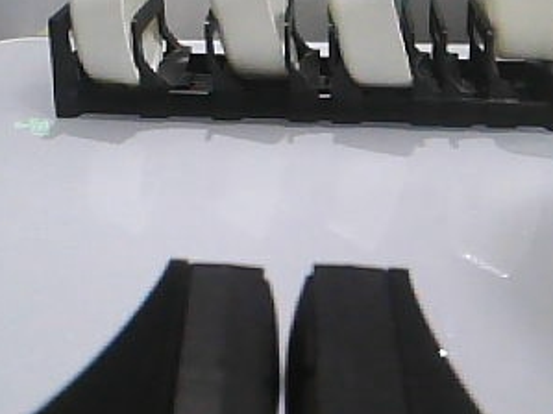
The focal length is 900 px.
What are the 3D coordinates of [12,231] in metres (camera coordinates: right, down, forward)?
(-0.158, 0.014, 0.550)

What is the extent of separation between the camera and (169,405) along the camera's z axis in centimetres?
8.7

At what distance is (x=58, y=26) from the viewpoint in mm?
697

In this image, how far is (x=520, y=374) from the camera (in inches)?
16.81

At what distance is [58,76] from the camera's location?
705 mm

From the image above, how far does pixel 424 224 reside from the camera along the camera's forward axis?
0.558 meters

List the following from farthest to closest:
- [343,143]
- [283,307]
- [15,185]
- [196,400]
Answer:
[343,143] > [15,185] > [283,307] > [196,400]

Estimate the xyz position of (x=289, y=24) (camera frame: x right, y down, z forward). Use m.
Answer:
(0.011, -0.153, 0.751)

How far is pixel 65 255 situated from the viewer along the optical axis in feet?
1.717

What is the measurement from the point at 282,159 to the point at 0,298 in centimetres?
23.3

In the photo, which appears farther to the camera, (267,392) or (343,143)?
(343,143)

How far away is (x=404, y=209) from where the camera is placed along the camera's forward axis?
576 mm

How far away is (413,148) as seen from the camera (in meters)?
0.662

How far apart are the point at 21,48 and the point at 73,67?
0.198 metres

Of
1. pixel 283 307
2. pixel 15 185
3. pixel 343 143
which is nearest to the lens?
pixel 283 307

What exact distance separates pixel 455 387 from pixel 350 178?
20.72 inches

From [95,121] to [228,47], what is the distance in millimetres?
120

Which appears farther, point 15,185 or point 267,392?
point 15,185

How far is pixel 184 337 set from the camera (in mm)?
99

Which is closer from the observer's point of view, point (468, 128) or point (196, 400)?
point (196, 400)

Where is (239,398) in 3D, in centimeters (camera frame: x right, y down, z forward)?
(-0.4, 1.9, 9.1)

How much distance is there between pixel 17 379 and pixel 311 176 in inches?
10.28
